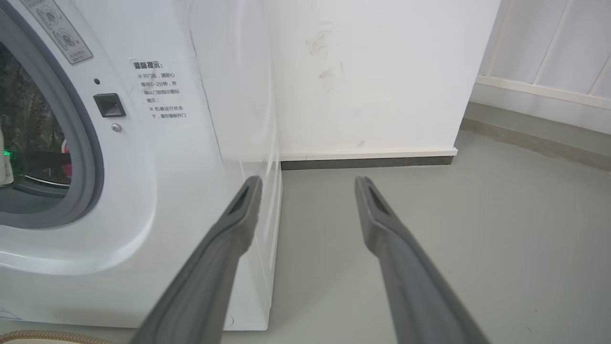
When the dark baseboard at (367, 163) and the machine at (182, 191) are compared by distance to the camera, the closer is the machine.
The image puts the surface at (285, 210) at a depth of 77.6 centimetres.
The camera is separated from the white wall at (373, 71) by 74.8 centimetres.
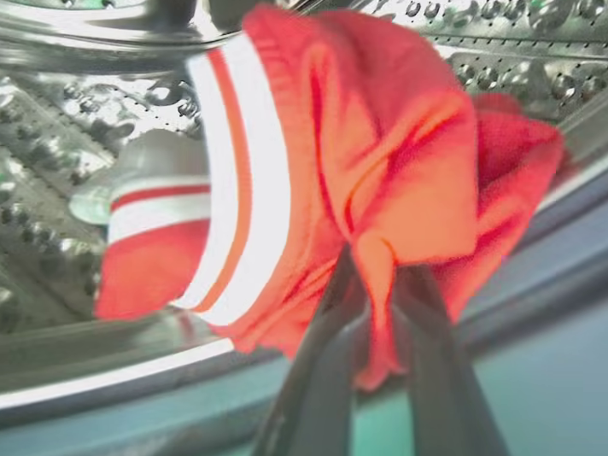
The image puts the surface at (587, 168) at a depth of 11.3 centimetres.
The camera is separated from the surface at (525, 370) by 11.1 centimetres.
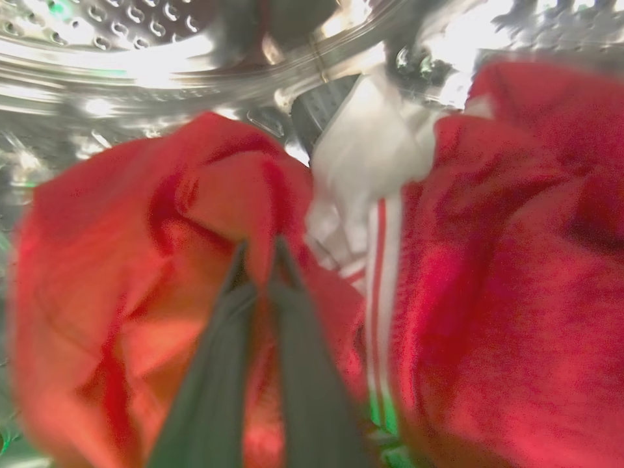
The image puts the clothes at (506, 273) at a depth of 11.0 centimetres.
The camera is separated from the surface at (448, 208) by 13.9 centimetres.
